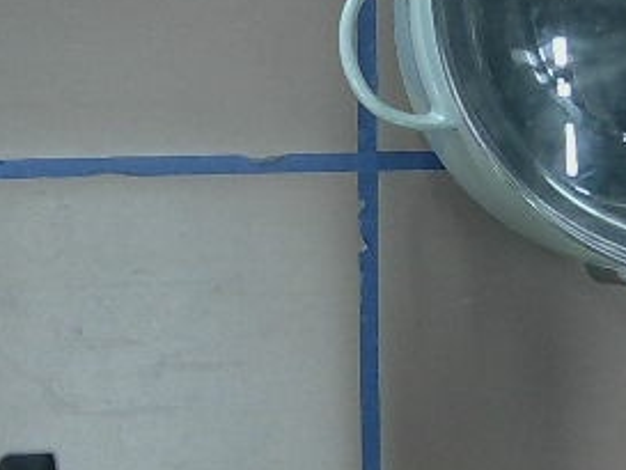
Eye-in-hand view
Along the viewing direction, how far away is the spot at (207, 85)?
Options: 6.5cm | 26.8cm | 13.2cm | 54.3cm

54.3cm

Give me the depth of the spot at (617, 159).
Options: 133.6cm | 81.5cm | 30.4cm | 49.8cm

49.8cm

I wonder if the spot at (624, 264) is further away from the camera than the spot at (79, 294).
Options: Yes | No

No

